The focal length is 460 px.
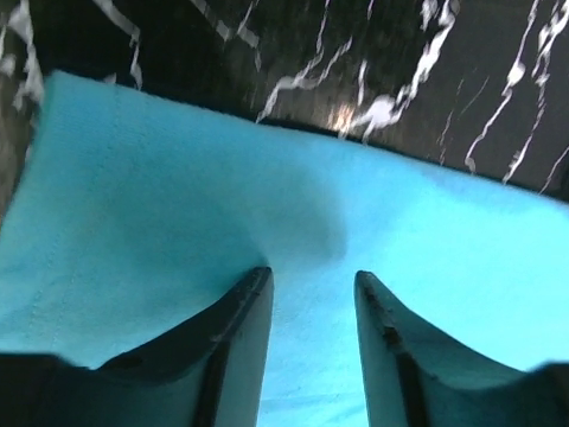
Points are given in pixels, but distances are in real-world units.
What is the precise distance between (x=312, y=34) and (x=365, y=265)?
8.3cm

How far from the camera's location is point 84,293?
129mm

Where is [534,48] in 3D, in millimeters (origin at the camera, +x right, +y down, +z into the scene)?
(87, -58, 155)

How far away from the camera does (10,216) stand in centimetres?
11.4

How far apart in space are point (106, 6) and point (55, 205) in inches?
1.90

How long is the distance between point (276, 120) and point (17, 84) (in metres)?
0.062

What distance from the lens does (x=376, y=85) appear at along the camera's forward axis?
0.451 feet

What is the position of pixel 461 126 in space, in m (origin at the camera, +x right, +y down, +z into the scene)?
(0.062, -0.031, 0.159)

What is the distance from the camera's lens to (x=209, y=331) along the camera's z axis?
92 millimetres

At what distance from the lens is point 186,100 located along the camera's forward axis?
0.387 feet

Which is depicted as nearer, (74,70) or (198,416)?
(198,416)

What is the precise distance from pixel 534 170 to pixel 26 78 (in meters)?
0.180

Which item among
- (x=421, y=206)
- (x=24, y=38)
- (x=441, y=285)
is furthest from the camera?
(x=441, y=285)

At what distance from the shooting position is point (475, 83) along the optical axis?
0.152m

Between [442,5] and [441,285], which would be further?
[441,285]

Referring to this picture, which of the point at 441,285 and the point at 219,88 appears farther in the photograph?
the point at 441,285

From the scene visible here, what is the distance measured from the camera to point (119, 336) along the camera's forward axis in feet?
0.456

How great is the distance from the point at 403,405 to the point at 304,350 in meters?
0.112

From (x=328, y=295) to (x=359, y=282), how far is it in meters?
0.033

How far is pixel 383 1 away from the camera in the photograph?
126 millimetres

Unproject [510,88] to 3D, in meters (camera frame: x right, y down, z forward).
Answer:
(0.081, -0.045, 0.160)

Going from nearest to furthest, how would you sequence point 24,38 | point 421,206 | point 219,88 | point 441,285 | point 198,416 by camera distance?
1. point 198,416
2. point 24,38
3. point 219,88
4. point 421,206
5. point 441,285

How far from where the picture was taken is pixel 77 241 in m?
0.122
